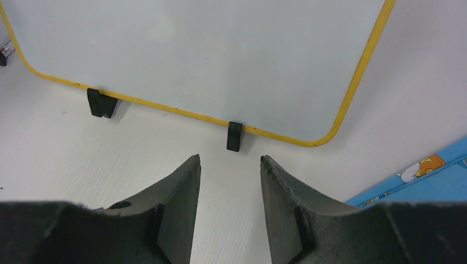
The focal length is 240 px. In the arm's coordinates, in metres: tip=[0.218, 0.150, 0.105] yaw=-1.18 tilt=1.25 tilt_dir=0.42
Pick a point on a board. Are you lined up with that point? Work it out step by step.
Board: pixel (255, 62)
Spot straight below the gripper: (239, 183)
Offset right in the image ≈ 0.018 m
Offset up in the image ≈ 0.078 m
Image right, in the arm's axes = (cos(yaw), sin(yaw)) = (cos(-1.18), sin(-1.18)) = (0.381, -0.925)
Image up, in the arm's axes = (-sin(yaw), cos(yaw)) = (0.925, 0.381)
Move = offset right * image right + offset up * image up = 0.018 * (0.381, -0.925) + 0.078 * (0.925, 0.381) = (0.079, 0.013) m
New position = tip + move = (0.218, 0.150) + (0.079, 0.013) = (0.297, 0.163) m
Distance to move = sqrt(0.079^2 + 0.013^2) = 0.080 m
Lined up (within 0.02 m)? 0.080 >= 0.02, so no
